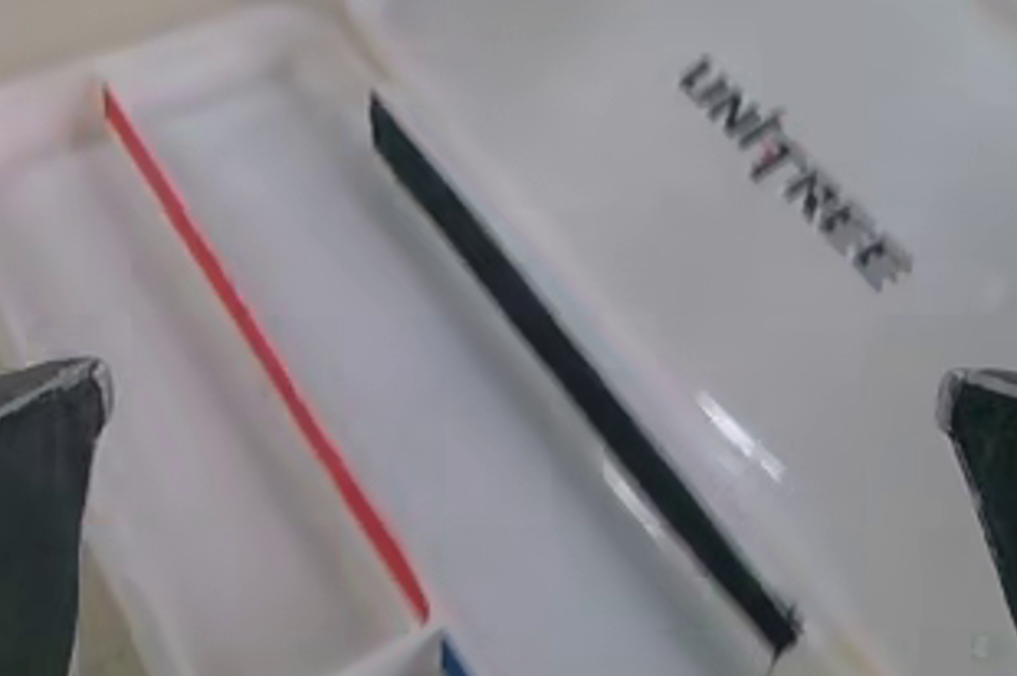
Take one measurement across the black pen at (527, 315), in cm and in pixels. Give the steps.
Actual size: about 12.7 cm
Opposite edges: (371, 118), (789, 644)
Size in the image = sqrt((789 - 371)^2 + (644 - 118)^2) = 672 px
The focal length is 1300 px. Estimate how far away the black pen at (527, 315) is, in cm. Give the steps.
Distance from the camera = focal length * actual size / size in the image = 1300 * 12.7 / 672 = 24.6 cm
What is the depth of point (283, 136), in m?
0.266
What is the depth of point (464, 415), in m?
0.230
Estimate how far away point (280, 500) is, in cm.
22.1
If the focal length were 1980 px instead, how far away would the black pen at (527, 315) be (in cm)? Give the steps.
Distance from the camera = focal length * actual size / size in the image = 1980 * 12.7 / 672 = 37.4 cm
